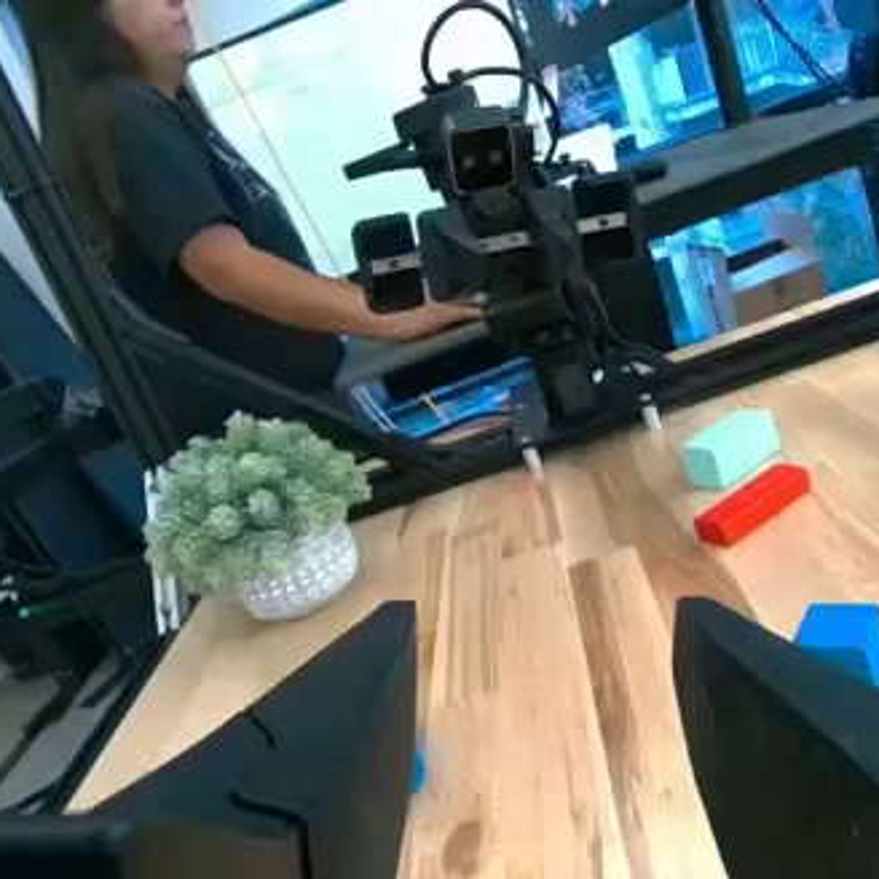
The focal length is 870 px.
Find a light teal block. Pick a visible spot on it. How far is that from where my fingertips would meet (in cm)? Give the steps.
Where the fingertips would meet: pixel (561, 633), depth ≈ 10.9 cm
Light teal block: pixel (735, 446), depth ≈ 56.7 cm
Ahead = object depth − fingertip depth = 56.7 − 10.9 = 45.8 cm
Right of the fingertips ≈ 15.8 cm
Down from the fingertips ≈ -4.4 cm
Straight-line distance = √(ahead² + right² + down²) = √(45.8² + 15.8² + (-4.4)²) = 48.6 cm
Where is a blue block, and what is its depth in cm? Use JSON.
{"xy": [842, 631], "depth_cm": 35.0}
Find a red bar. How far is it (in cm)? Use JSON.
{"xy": [775, 486], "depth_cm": 52.1}
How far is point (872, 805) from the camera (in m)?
0.062
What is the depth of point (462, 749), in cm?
41.6
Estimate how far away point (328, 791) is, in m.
0.065
